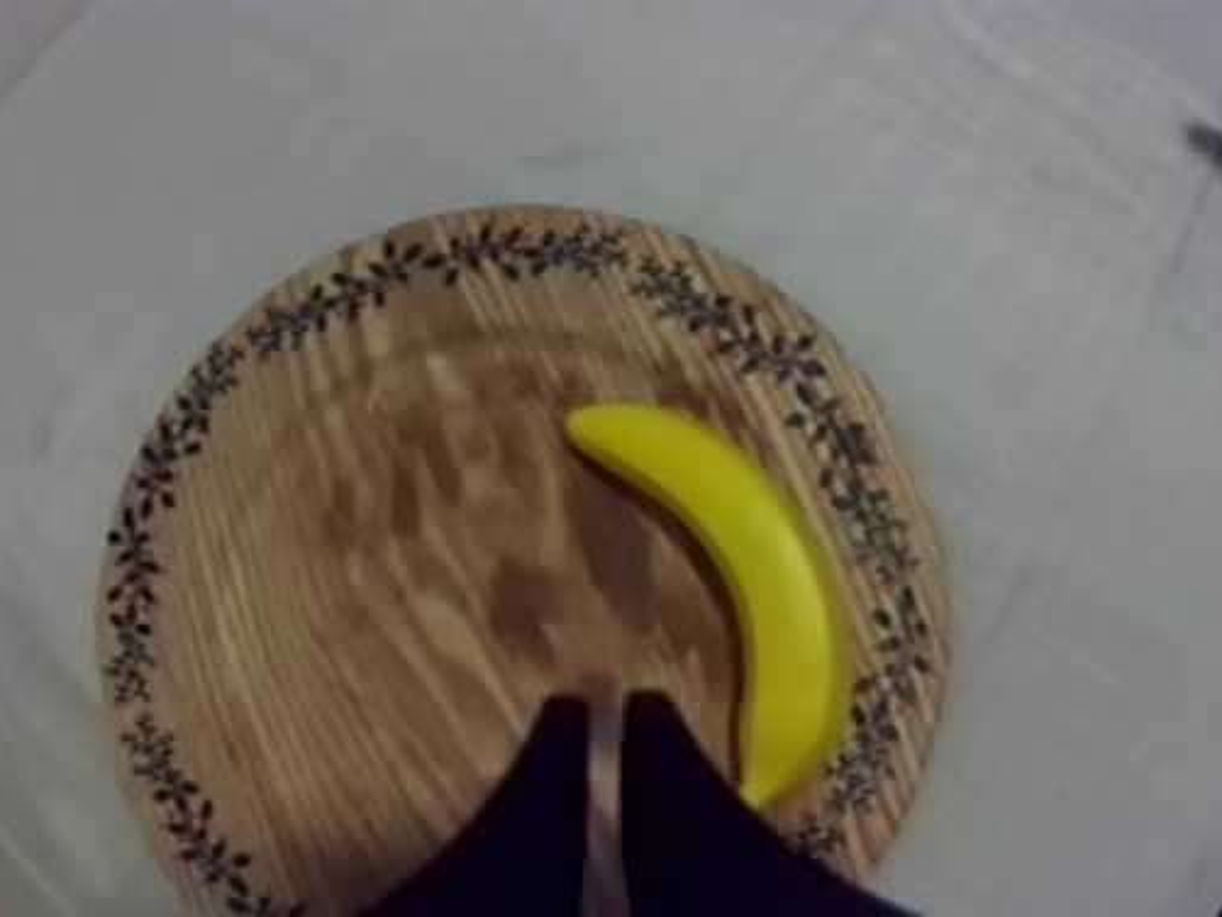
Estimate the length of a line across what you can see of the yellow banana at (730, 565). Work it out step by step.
Actual size ≈ 13.8 cm
Edge pixels: (654, 407), (823, 758)
Size in the image = √((823 - 654)² + (758 - 407)²) = 390 px
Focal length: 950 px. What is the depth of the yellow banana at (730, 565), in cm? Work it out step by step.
Distance = focal length × actual size / size in the image = 950 × 13.8 / 390 = 33.6 cm
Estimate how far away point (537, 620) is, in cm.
34.1
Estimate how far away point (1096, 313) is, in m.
0.336
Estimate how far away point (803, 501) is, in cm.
32.9
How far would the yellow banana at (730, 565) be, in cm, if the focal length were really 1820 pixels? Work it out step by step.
Distance = focal length × actual size / size in the image = 1820 × 13.8 / 390 = 64.4 cm
